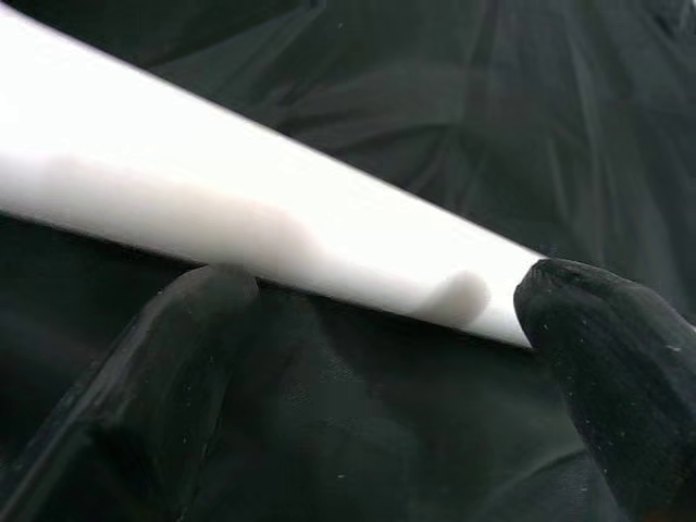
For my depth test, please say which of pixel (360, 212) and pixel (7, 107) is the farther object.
Pixel (360, 212)
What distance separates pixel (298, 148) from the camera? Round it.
11 centimeters
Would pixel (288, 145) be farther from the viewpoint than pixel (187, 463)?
Yes
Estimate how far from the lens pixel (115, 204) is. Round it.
8 centimeters
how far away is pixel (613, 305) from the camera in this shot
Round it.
7 centimeters
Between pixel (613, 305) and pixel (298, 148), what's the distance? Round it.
7 centimeters
